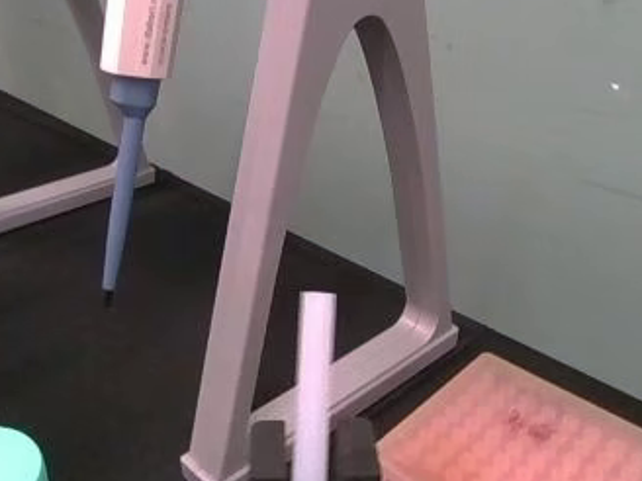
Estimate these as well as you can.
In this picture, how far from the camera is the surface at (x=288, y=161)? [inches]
About 11.1 inches.
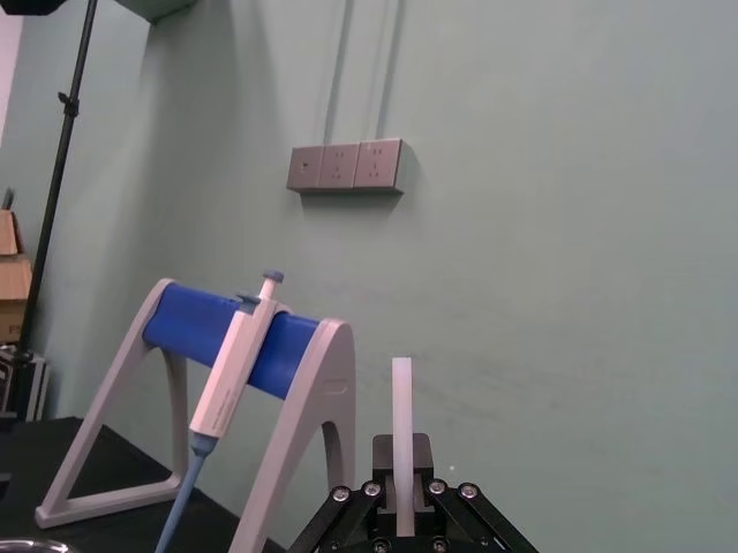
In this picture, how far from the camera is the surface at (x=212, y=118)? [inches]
About 46.3 inches.
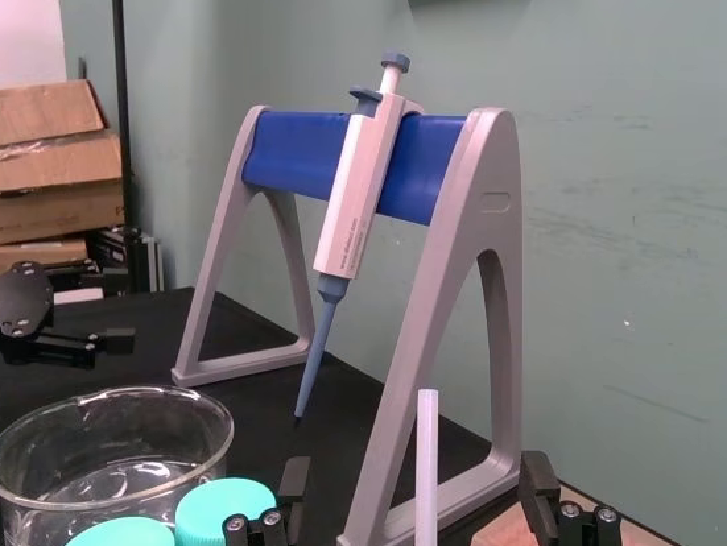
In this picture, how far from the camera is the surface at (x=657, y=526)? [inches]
About 24.5 inches.
